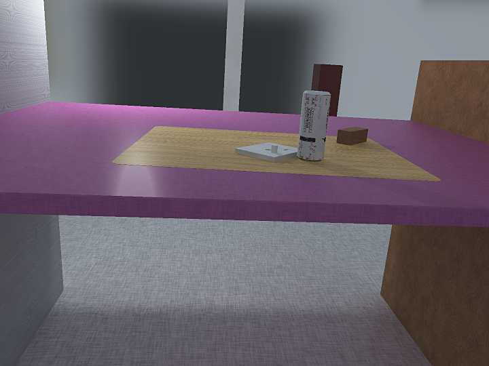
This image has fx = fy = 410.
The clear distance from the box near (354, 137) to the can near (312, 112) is 192 mm.
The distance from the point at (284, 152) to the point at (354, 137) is 269 mm.
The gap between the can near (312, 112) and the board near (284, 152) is 5 mm.
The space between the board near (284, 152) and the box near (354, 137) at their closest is 184 mm.
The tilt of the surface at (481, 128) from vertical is 0 degrees.
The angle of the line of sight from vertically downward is 74 degrees.
